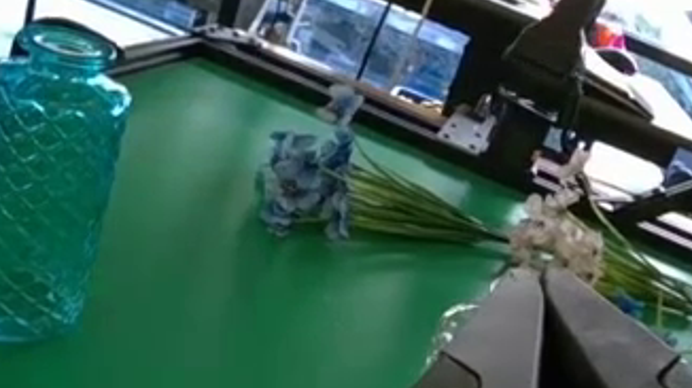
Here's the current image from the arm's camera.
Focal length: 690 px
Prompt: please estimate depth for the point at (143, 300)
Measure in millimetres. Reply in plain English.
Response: The depth of the point at (143, 300) is 400 mm.

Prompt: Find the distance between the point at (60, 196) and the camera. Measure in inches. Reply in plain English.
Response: The point at (60, 196) appears at a camera distance of 12.6 in.

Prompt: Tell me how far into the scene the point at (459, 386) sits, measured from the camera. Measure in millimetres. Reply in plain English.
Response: Relative to the camera, the point at (459, 386) sits at a depth of 67 mm.

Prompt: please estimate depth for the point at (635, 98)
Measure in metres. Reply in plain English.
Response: Along the camera's viewing axis, the point at (635, 98) is 1.154 m out.

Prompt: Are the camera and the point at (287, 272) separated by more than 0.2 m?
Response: yep

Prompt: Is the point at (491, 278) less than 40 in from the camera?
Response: yep

